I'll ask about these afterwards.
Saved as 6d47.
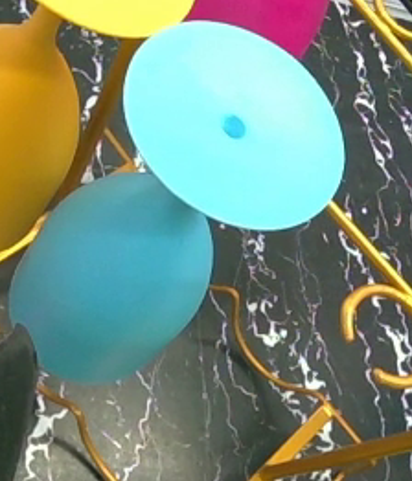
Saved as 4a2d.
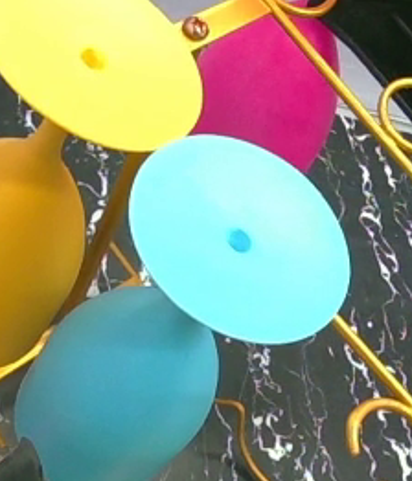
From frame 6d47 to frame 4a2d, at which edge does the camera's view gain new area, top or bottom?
Top
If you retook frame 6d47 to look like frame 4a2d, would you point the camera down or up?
Up
